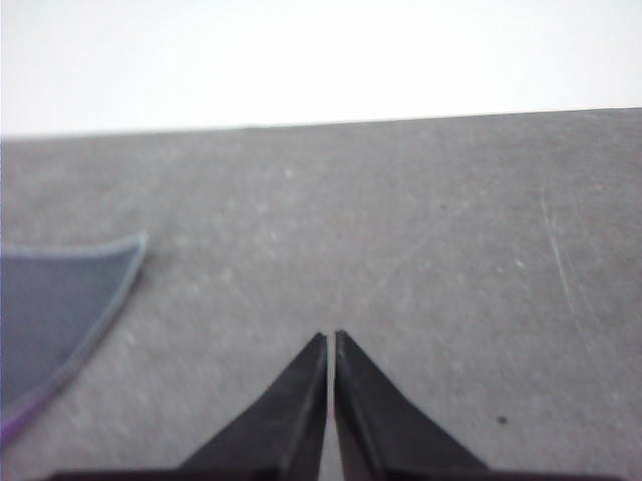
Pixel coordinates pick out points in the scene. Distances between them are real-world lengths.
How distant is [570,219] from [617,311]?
0.127m

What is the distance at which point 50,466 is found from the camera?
0.789 ft

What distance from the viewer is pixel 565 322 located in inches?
11.96

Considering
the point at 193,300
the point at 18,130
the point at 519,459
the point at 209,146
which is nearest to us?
the point at 519,459

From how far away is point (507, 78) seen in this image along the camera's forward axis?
0.653 m

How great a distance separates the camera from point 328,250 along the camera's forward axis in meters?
0.400

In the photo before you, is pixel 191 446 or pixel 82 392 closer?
pixel 191 446

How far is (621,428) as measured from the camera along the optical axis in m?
0.235

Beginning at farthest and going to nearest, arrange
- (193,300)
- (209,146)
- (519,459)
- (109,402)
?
(209,146), (193,300), (109,402), (519,459)

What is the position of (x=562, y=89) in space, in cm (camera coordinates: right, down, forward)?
(33.4, -21.5, 65.5)

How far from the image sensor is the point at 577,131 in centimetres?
60.2

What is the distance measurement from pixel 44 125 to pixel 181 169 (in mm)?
322

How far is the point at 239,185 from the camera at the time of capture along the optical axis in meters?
0.533

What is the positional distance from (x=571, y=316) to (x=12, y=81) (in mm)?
822

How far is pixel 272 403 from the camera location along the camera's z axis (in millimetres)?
86

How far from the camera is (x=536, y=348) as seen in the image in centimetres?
28.6

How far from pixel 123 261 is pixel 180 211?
95 mm

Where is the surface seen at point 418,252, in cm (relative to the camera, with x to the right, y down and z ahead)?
(7.6, 1.1, 38.8)

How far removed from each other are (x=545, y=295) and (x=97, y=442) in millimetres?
302

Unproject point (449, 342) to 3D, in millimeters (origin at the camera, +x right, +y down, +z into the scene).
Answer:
(78, 67, 296)

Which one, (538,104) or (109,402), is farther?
(538,104)

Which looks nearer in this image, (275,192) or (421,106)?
(275,192)

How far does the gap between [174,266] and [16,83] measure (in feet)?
1.766
